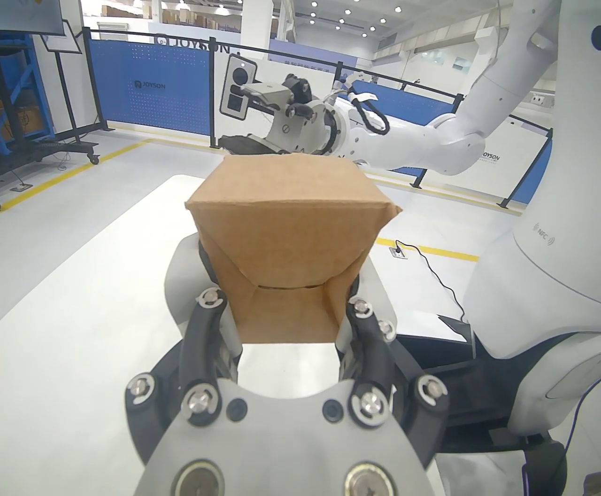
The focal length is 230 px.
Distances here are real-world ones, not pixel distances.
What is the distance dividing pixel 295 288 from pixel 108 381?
0.295 meters

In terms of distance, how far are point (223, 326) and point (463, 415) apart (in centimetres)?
80.1

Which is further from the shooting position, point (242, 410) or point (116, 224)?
point (116, 224)

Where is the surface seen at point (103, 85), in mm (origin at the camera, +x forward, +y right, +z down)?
(2635, -2346, -2128)

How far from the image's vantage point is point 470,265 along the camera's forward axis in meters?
1.797

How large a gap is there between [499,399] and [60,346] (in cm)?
91.0

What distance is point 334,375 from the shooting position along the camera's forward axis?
32.2 centimetres

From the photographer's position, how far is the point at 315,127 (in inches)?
10.04

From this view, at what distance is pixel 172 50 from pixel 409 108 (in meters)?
2.815

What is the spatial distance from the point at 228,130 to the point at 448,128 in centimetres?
308.5

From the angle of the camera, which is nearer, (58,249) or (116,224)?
(116,224)

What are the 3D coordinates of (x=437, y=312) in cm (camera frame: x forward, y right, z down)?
(133.0, 91.1, 36.2)

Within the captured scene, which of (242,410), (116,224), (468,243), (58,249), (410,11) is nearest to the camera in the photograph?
(242,410)

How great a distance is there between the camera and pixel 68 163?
1.985 meters

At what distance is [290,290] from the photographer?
0.359ft

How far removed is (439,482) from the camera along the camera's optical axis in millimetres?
237

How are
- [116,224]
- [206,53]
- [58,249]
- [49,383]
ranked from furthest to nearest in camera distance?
[206,53], [58,249], [116,224], [49,383]

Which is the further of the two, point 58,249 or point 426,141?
point 58,249

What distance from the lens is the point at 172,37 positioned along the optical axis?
7.708ft

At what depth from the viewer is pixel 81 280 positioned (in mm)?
352

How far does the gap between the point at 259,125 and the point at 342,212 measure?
3224 mm

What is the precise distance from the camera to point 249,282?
10.5 cm

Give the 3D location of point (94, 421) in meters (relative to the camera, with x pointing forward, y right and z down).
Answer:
(0.220, -0.207, 0.181)
